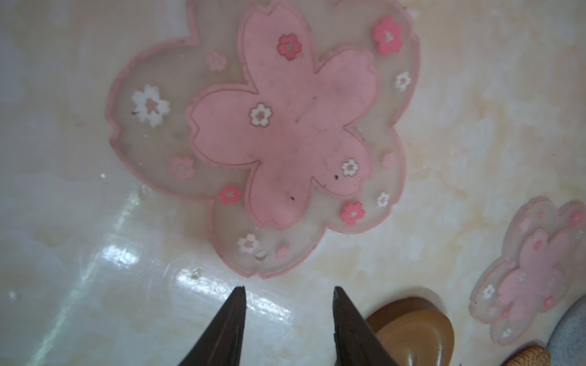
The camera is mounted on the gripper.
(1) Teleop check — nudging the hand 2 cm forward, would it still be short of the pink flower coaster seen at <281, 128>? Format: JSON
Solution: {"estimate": true}
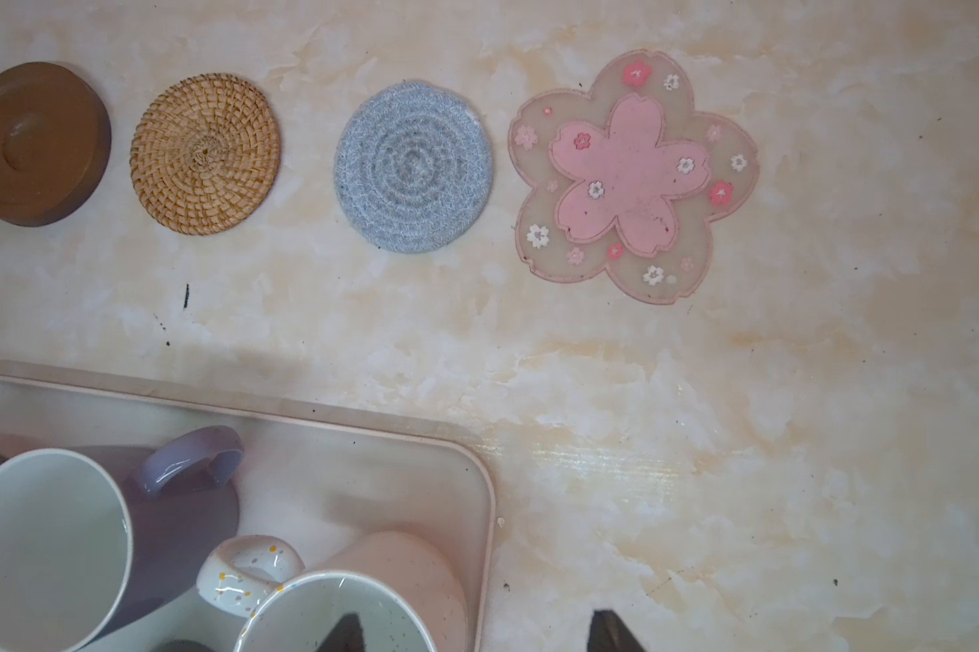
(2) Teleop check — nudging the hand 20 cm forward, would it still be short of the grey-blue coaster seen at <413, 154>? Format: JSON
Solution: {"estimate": true}
